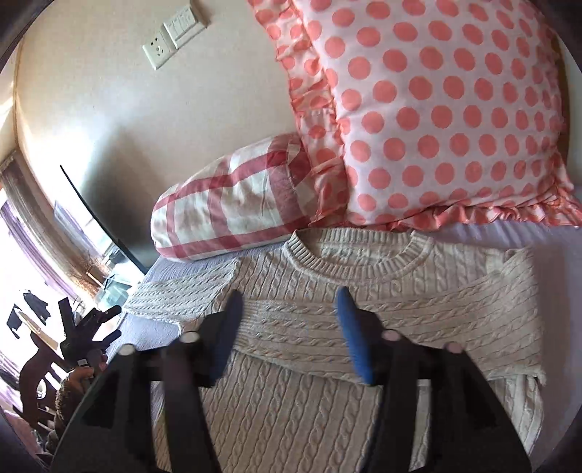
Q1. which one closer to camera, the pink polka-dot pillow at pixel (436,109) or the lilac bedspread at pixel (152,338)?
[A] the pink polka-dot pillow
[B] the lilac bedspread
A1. A

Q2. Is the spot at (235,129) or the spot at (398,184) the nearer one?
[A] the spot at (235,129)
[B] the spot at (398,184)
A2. B

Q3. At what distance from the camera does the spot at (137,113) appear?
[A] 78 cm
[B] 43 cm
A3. B

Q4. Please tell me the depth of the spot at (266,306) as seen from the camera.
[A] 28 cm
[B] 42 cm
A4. A

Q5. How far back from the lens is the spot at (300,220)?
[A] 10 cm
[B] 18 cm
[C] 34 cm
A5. C

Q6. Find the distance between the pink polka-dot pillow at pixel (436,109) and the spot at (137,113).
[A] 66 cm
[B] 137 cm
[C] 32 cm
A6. A

